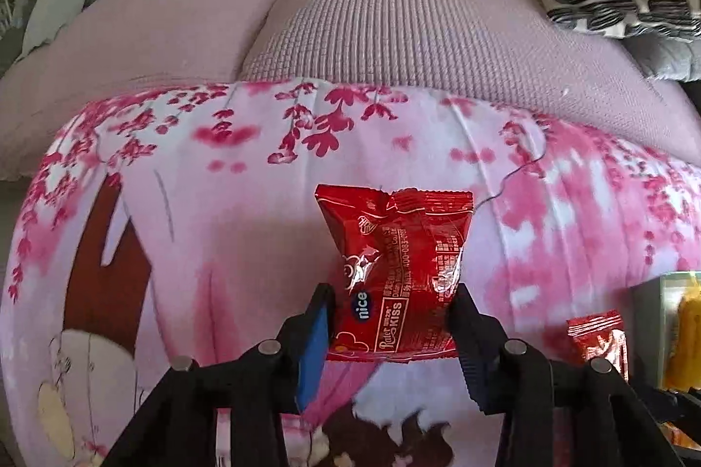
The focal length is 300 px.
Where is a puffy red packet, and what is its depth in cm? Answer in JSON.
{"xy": [400, 250], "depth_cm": 10.9}
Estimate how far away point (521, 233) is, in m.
0.169
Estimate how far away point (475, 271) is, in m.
0.157
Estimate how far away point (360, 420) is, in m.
0.121
